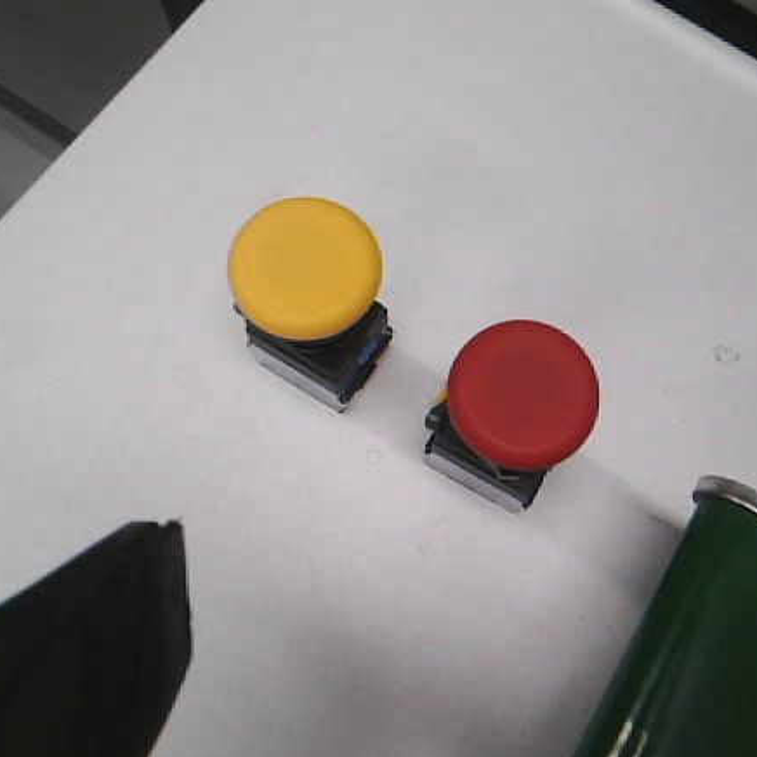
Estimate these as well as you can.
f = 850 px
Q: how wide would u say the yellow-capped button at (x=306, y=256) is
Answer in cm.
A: roughly 4 centimetres
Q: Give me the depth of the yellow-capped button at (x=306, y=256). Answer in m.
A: I'd say 0.22 metres.
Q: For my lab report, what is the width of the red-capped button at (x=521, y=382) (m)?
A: Just about 0.04 metres.
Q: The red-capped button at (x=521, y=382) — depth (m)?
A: Depth: 0.21 metres.
